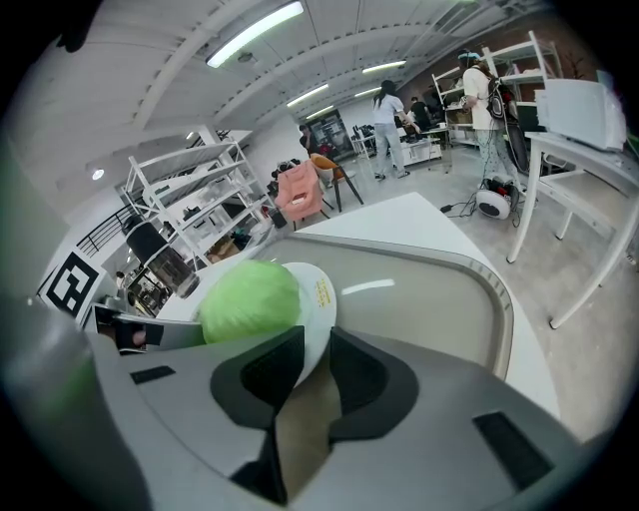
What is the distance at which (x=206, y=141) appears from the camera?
231.0 cm

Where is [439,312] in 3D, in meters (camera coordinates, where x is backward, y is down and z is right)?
(-0.087, 0.044, 0.089)

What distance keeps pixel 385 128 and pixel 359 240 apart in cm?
278.4

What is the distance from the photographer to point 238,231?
2450 millimetres

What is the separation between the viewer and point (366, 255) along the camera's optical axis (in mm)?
168

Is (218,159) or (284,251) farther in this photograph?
(218,159)

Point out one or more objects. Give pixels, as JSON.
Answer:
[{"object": "cabbage", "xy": [249, 299]}, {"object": "dish", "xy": [319, 299]}]

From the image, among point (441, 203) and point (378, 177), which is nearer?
point (441, 203)

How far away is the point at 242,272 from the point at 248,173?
338.6 cm

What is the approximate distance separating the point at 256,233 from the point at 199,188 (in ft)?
4.190

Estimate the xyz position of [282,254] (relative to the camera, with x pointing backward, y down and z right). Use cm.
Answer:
(-26.1, 0.3, -6.3)

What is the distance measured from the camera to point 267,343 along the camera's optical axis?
7.5cm

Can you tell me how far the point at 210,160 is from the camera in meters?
2.321

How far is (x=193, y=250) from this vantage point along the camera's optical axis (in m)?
1.396

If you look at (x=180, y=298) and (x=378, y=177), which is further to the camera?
(x=378, y=177)

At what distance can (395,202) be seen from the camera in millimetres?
232

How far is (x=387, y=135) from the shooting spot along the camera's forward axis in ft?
6.345

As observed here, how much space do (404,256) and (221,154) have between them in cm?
366.3
